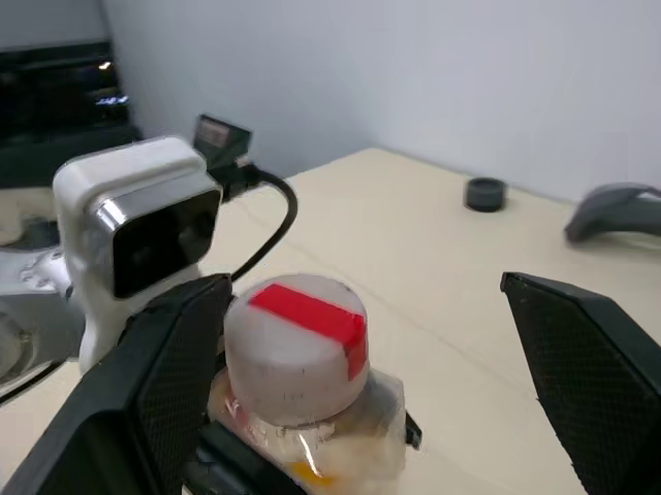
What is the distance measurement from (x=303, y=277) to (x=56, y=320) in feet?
0.447

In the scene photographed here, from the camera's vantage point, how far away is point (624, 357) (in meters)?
0.063

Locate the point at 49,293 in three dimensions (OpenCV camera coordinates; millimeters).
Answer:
(-133, 21, 190)

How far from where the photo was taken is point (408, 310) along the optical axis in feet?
1.539

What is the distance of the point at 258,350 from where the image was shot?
11.6 centimetres

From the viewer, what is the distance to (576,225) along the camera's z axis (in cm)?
51.4

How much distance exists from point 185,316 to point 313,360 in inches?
1.71

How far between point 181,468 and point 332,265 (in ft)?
1.600

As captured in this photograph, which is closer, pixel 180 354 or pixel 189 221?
pixel 180 354

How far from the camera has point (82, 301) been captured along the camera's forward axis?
0.495 ft

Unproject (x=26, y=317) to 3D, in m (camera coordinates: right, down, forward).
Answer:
(-0.145, 0.033, 0.191)

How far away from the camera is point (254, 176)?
181 millimetres

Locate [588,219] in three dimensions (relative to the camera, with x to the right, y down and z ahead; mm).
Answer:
(324, -37, 506)

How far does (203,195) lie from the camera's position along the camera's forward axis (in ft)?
0.460

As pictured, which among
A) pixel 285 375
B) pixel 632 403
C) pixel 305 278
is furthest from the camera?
pixel 305 278

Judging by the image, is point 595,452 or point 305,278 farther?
point 305,278

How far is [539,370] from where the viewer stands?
87 mm

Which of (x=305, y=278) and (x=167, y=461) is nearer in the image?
(x=167, y=461)

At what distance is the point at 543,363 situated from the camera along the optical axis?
0.085 m

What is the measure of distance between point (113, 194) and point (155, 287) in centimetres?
4.2

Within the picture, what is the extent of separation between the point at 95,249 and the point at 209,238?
1.58 inches

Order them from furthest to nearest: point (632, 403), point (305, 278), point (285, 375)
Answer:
point (305, 278) → point (285, 375) → point (632, 403)

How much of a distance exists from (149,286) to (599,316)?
5.46 inches
